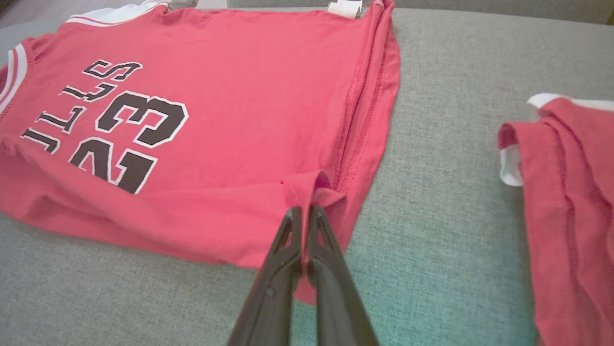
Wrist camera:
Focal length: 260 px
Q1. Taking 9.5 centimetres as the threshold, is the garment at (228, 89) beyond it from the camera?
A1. yes

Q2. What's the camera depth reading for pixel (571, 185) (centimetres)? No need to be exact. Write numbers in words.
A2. ten centimetres

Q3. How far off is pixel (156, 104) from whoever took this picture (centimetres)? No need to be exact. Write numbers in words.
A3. twenty centimetres

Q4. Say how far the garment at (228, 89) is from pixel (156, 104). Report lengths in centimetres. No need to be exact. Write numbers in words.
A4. six centimetres

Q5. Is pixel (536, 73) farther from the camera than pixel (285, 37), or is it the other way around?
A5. pixel (285, 37)

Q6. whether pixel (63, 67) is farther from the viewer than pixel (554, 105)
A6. yes

